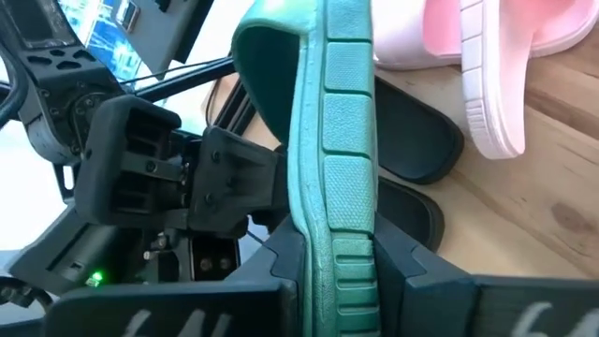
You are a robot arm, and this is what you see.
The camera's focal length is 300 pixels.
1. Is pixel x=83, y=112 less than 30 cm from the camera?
Yes
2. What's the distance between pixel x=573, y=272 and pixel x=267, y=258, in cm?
My estimate is 29.9 cm.
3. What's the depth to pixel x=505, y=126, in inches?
9.0 in or so.
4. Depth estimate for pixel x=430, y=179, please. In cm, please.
31.5 cm or so.
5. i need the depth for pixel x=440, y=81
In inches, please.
Approximately 13.6 in.
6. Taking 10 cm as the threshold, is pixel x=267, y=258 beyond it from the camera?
No
